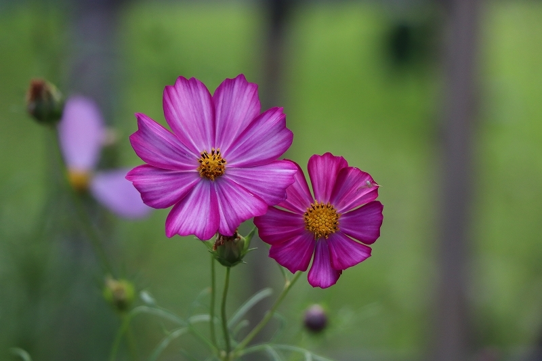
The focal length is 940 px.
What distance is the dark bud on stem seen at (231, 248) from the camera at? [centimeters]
37.4 centimeters, roughly.
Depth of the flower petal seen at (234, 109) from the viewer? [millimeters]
The camera is 382 millimeters from the flower petal seen at (234, 109).
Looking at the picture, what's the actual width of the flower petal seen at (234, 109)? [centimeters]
roughly 1.9 centimeters
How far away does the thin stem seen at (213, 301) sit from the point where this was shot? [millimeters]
373 millimeters from the camera.
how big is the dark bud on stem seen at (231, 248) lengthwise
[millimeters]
I make the dark bud on stem seen at (231, 248) about 19 millimeters.
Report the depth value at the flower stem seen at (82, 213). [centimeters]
I'd estimate 52.8 centimeters.
